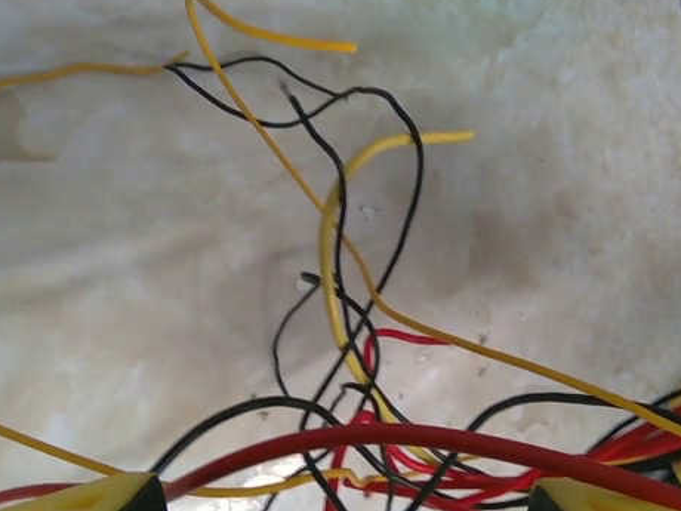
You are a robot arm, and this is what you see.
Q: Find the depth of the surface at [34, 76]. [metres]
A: From the lens, the surface at [34, 76] is about 0.189 m away.
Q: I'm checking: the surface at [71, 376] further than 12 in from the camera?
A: no
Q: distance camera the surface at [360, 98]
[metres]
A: In camera coordinates, the surface at [360, 98] has a depth of 0.277 m.
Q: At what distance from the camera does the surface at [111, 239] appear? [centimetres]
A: The depth of the surface at [111, 239] is 19.9 cm.
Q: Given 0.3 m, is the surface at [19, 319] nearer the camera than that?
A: yes
